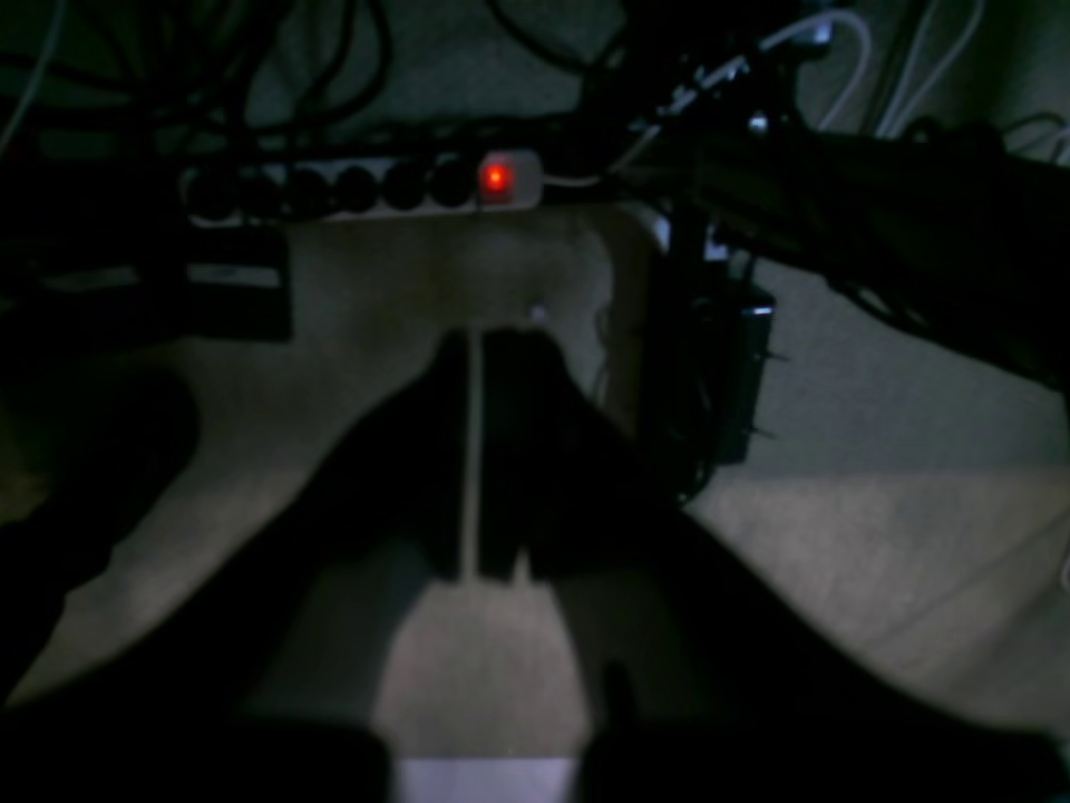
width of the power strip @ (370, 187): 49 millimetres.
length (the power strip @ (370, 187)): 302 millimetres.
